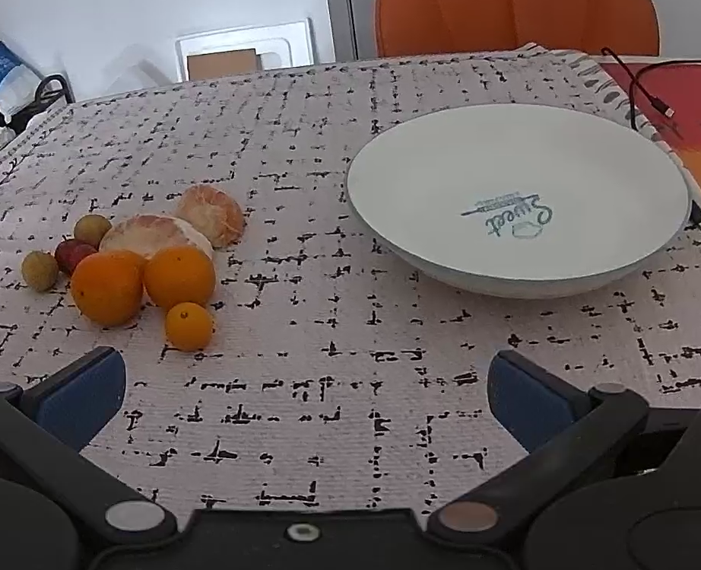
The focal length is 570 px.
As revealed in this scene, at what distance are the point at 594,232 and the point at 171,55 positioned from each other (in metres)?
1.824

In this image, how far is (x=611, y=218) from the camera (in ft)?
1.049

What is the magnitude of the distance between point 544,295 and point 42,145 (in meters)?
0.542

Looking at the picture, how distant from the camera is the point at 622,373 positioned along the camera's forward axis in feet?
0.789

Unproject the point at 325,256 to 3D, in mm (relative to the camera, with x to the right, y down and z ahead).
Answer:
(-15, -17, 337)

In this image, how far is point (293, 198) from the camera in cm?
39.4

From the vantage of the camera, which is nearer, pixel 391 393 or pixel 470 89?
pixel 391 393

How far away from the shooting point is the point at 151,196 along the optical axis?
1.358ft

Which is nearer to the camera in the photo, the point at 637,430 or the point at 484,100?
the point at 637,430

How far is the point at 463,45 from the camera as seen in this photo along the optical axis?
0.811m

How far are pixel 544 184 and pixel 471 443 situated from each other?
0.676 ft

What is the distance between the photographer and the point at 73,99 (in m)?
1.880

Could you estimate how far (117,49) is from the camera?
69.70 inches

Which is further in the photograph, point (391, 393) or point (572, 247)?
point (572, 247)

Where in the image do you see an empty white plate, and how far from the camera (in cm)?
[439, 170], 37.6 cm

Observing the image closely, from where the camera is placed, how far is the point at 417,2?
30.19 inches

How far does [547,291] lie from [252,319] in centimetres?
15.2

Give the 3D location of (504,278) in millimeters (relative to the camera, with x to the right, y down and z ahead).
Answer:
(68, -2, 245)
